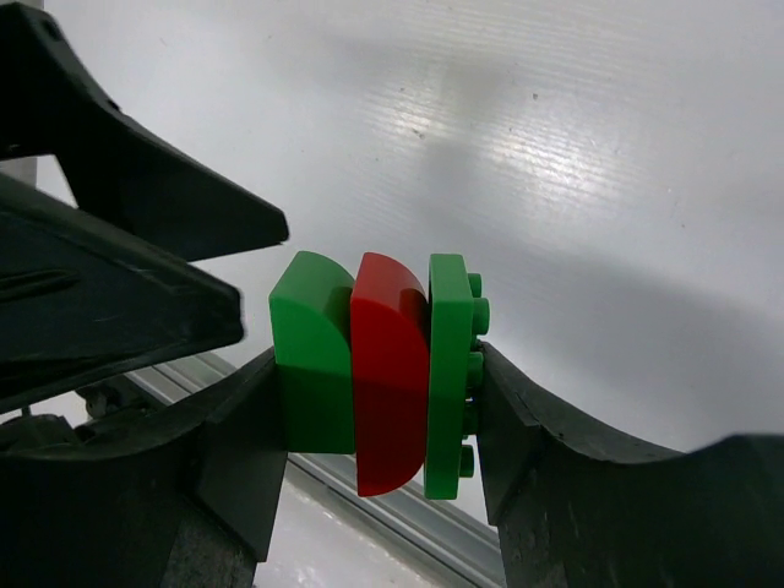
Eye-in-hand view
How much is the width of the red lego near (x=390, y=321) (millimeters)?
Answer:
Probably around 18 millimeters.
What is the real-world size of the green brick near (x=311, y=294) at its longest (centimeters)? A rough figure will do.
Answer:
Probably 6 centimeters.
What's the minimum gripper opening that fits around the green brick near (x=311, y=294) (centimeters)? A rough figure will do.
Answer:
2 centimeters or so.
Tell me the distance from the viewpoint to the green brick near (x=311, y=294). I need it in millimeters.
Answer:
Roughly 118 millimeters from the viewpoint.
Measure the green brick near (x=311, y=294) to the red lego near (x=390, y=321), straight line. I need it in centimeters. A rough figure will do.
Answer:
Best guess: 2 centimeters.
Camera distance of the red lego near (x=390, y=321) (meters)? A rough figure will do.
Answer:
About 0.11 meters from the camera.
